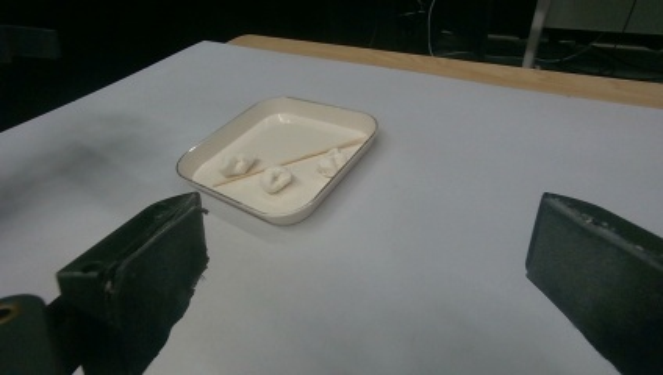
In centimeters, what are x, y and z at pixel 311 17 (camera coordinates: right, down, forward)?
(-8.3, -74.0, 148.0)

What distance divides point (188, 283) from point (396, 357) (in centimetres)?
13.8

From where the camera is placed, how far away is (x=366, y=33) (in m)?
1.587

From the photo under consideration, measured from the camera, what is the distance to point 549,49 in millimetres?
1704

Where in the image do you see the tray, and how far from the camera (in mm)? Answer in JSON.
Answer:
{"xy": [235, 136], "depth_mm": 357}

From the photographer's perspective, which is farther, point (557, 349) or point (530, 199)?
point (530, 199)

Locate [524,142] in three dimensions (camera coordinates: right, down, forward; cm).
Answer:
(16.8, -3.8, 29.3)

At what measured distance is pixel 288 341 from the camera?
0.632ft

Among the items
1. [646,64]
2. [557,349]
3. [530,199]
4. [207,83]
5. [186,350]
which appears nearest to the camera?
[557,349]

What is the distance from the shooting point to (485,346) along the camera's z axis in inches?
6.94

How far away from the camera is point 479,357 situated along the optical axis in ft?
0.568

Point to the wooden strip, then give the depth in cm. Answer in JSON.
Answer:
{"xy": [469, 71], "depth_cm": 44.5}

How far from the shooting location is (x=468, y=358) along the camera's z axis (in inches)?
6.81

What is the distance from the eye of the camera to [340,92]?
16.13 inches

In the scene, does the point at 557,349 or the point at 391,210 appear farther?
the point at 391,210

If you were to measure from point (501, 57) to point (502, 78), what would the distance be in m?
1.569

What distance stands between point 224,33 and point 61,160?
878 mm

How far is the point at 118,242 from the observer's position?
64mm

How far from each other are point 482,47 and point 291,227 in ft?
5.827
